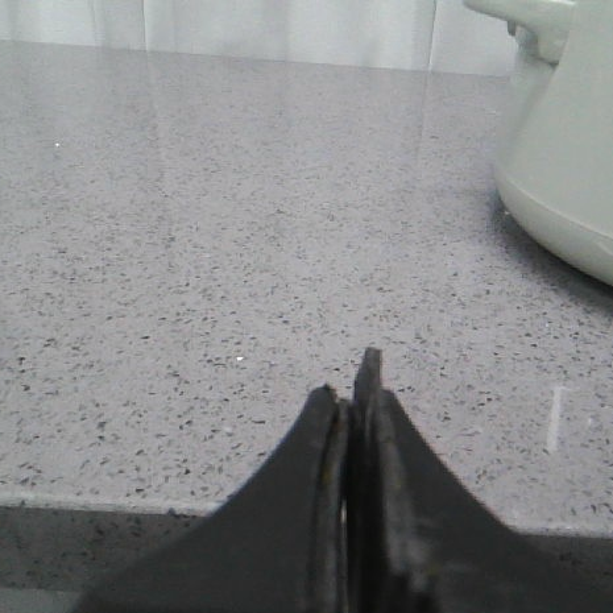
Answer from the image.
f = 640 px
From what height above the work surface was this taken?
14 cm

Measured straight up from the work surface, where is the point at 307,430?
7 cm

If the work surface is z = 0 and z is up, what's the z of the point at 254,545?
9 cm

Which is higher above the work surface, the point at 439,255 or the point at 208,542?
The point at 208,542

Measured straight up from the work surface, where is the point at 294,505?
8 cm

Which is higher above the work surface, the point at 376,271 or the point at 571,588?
The point at 571,588

